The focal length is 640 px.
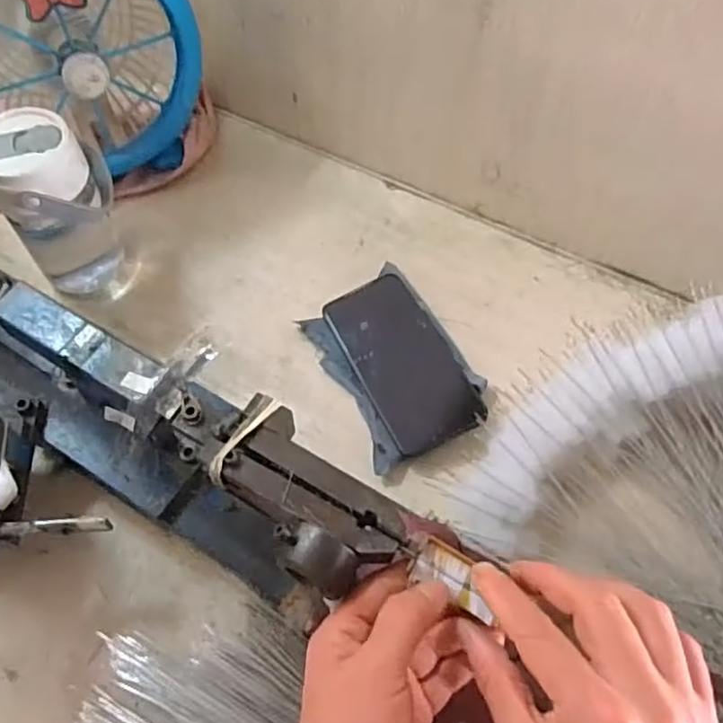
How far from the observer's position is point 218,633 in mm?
443

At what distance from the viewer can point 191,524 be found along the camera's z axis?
44.9 cm

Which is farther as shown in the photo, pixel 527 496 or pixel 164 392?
pixel 527 496

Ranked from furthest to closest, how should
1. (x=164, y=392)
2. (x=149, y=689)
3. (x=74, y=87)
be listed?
1. (x=74, y=87)
2. (x=149, y=689)
3. (x=164, y=392)

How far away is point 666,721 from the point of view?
257mm

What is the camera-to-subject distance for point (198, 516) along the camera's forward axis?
0.450 meters

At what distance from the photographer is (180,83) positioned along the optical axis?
618mm

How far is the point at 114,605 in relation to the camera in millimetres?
463

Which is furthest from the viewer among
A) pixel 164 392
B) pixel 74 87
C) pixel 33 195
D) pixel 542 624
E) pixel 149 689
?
pixel 74 87

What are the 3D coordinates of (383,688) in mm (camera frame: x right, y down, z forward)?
(7, 141, 281)

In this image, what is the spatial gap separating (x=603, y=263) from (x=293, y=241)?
11.57 inches

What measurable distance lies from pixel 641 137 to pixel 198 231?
1.318ft

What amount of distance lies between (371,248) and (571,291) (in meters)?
0.189

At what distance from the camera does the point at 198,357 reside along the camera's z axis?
384 millimetres

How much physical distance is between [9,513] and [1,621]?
9.6 cm

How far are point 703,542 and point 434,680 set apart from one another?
0.852 feet

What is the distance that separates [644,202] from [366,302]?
243 millimetres

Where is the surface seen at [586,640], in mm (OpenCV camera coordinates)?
(94, 119, 285)

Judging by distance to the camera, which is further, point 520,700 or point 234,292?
point 234,292

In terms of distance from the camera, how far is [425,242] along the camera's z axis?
63.6 centimetres

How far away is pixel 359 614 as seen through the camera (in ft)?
1.049

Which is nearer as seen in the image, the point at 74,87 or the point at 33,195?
the point at 33,195

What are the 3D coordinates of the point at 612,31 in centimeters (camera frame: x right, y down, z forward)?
(17.3, -23.2, 46.8)
